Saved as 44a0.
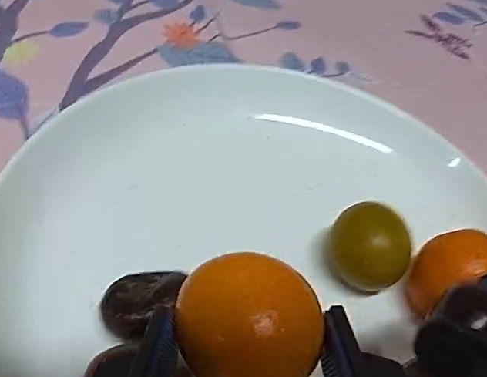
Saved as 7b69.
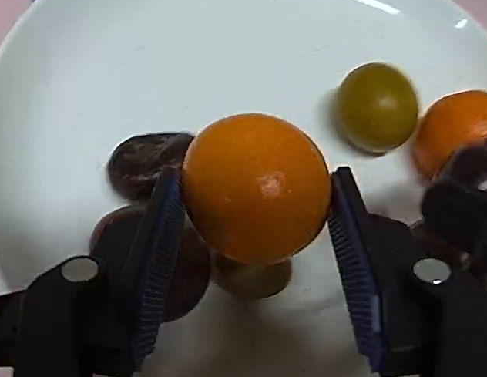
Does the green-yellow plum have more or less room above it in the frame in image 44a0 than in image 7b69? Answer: More.
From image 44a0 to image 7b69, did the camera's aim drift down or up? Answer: Down.
